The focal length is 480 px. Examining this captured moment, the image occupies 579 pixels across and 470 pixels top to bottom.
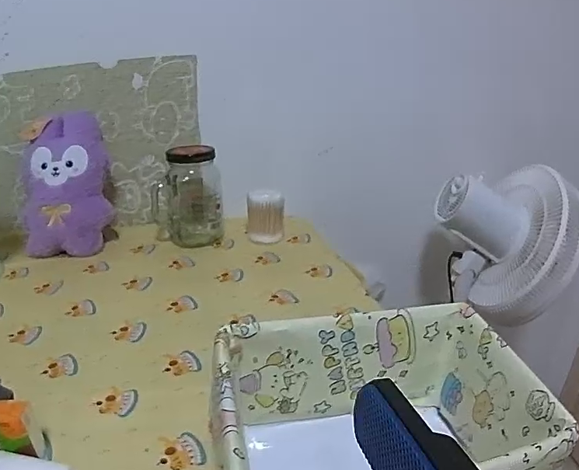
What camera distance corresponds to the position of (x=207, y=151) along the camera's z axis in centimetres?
66.3

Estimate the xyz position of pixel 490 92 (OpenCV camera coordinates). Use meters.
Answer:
(0.418, -0.278, 0.880)

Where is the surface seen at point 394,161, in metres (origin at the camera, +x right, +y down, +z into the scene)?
(0.198, -0.132, 0.869)

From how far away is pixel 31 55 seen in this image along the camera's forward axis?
24.91 inches

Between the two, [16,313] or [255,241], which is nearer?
[16,313]

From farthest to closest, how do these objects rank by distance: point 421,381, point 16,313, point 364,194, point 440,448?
1. point 364,194
2. point 16,313
3. point 421,381
4. point 440,448

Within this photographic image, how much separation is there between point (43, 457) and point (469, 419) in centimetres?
31.7

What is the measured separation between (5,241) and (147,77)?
35.7cm

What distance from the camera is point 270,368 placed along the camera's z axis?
0.323 meters

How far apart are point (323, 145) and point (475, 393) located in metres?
0.573

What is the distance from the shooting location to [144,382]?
399 millimetres

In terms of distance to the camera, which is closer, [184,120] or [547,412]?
[547,412]

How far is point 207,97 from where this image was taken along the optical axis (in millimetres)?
740

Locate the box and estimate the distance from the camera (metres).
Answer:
(307, 460), 0.311 metres

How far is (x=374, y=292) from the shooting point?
0.952m

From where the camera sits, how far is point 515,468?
205 mm

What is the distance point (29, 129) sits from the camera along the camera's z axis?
0.647 metres

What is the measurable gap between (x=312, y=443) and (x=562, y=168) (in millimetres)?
975
